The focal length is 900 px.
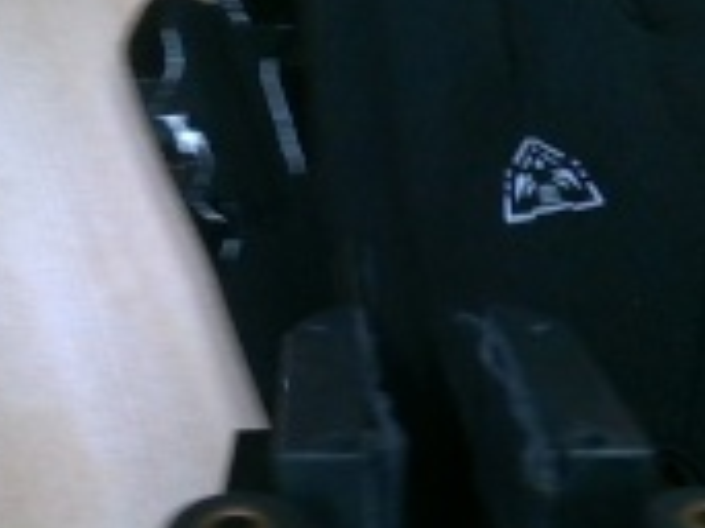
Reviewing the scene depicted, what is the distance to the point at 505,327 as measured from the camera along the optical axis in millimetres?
90

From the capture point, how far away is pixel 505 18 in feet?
0.427

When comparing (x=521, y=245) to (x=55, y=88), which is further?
(x=55, y=88)

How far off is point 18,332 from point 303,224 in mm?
58

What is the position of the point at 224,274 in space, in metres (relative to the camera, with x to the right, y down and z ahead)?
(-0.021, 0.002, 0.145)

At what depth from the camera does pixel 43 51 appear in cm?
17.7

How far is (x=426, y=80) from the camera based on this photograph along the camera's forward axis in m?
0.128

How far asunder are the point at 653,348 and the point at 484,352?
33 mm

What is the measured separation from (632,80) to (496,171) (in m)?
0.026

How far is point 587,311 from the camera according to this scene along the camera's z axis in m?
0.111

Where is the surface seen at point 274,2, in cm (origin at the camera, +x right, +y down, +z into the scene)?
(-1.4, -4.6, 16.0)

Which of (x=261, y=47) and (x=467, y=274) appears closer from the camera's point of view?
(x=467, y=274)

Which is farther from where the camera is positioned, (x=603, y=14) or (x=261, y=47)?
(x=261, y=47)

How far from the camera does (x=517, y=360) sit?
83 millimetres

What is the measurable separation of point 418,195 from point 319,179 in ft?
0.078

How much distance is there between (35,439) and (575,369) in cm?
10.7

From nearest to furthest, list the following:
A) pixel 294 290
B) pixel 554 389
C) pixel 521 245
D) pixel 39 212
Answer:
pixel 554 389 < pixel 521 245 < pixel 294 290 < pixel 39 212

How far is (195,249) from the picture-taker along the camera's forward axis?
0.163 metres

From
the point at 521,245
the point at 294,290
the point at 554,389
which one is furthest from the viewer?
the point at 294,290

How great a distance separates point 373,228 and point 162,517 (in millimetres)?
64

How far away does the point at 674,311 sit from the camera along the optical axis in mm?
111

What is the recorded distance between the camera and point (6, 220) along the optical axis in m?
0.166

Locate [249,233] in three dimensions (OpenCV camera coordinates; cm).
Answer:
(-1.7, -0.5, 14.5)
